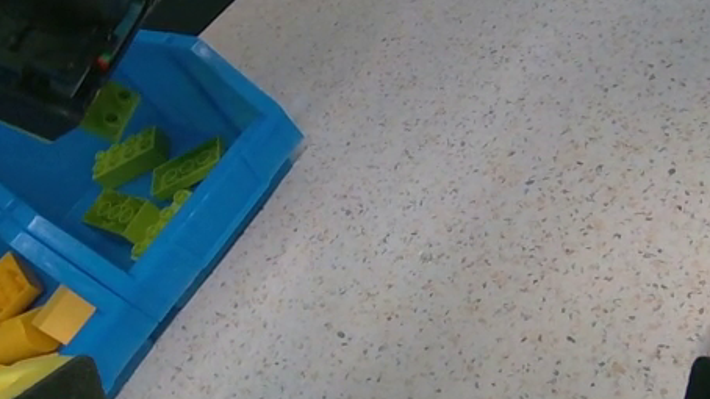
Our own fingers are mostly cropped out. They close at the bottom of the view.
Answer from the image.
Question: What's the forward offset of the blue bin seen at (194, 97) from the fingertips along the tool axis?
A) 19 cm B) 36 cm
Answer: B

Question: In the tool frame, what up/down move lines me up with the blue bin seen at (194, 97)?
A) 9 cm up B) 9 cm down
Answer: B

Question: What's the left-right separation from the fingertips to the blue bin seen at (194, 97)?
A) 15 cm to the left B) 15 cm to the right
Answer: A

